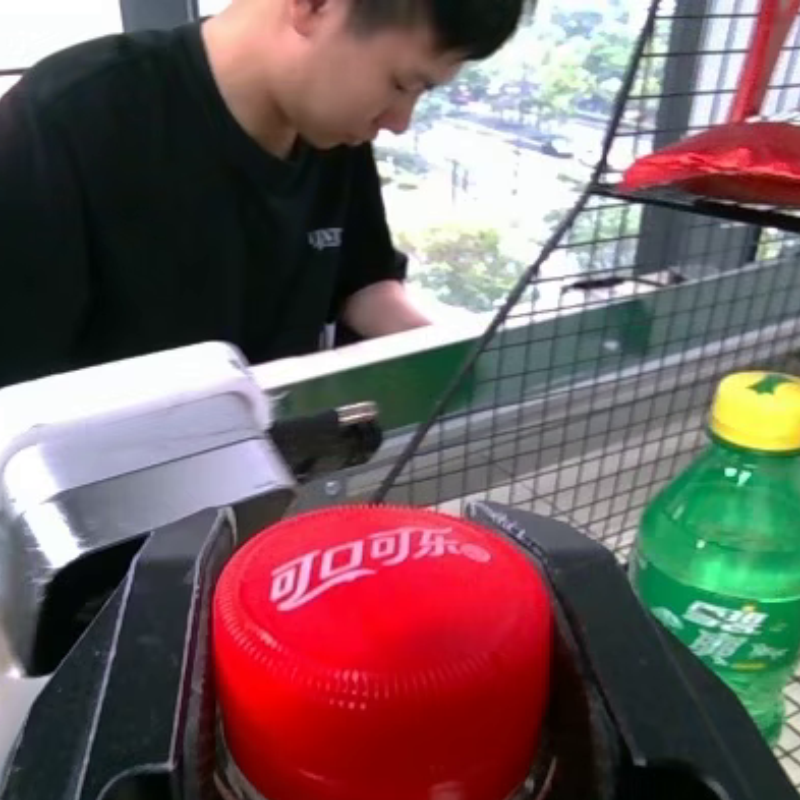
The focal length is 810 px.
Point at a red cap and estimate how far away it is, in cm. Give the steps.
Position in the image: (379, 660)
Endpoints: (216, 675), (550, 675)
Size in the image = 550 - 216 = 334 px
Actual size ~ 2.8 cm
Distance = focal length * actual size / size in the image = 810 * 2.8 / 334 = 6.8 cm
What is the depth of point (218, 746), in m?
0.07
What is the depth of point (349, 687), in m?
0.06
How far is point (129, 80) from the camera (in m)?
0.69
